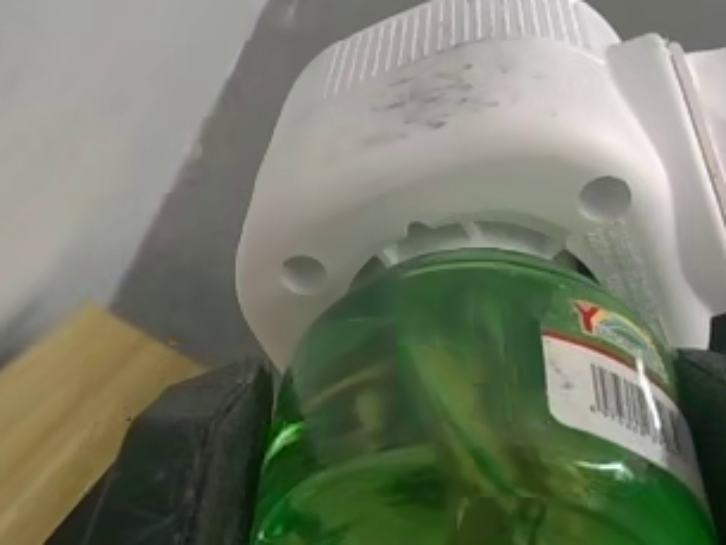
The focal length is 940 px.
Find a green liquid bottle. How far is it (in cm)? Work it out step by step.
Position in the image: (484, 539)
Edge pixels: (263, 484), (698, 484)
Size in pixels = 698 − 263 = 435 px
Real size ≈ 3.7 cm
Distance from the camera = focal length × real size / size in pixels = 940 × 3.7 / 435 = 8.0 cm
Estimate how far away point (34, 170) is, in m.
0.404
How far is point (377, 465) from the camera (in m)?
0.076
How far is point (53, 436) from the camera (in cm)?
43.7
